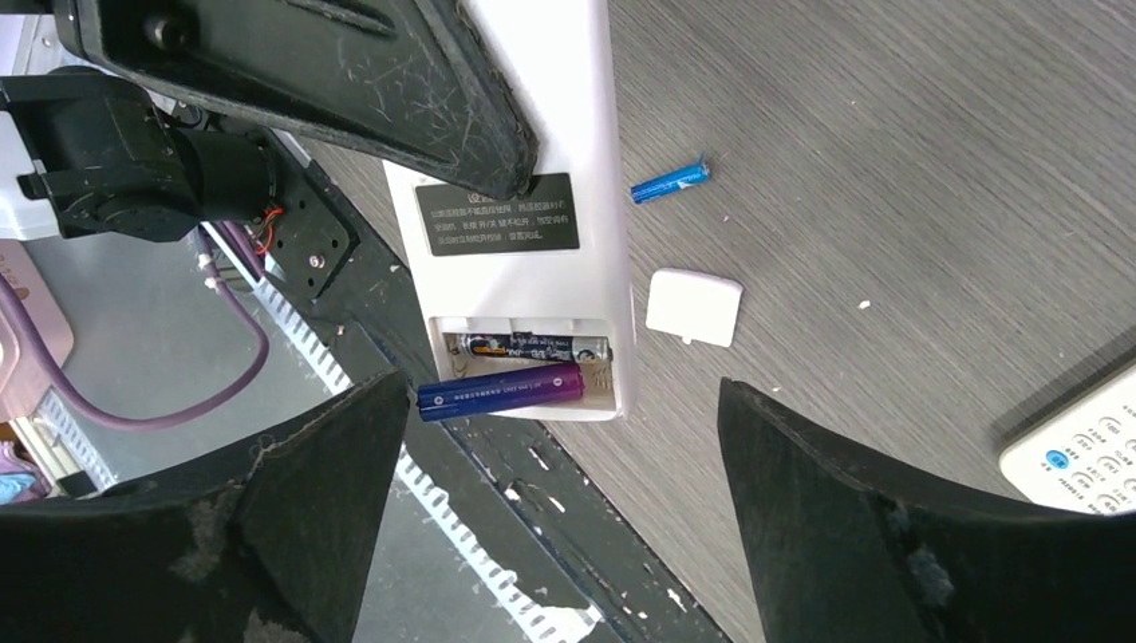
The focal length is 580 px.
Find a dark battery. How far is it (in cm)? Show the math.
Position in the image: (523, 344)
Edge pixels: (456, 344), (610, 350)
Size in pixels = √((610 - 456)² + (350 - 344)²) = 154 px
Real size ≈ 4.1 cm
Depth = focal length × real size / size in pixels = 580 × 4.1 / 154 = 15.4 cm
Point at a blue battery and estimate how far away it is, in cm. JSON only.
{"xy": [691, 174], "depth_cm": 29.7}
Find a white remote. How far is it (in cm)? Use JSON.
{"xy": [1071, 462], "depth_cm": 24.2}
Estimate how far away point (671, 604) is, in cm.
36.3
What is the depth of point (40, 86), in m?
0.298
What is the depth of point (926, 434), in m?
0.284
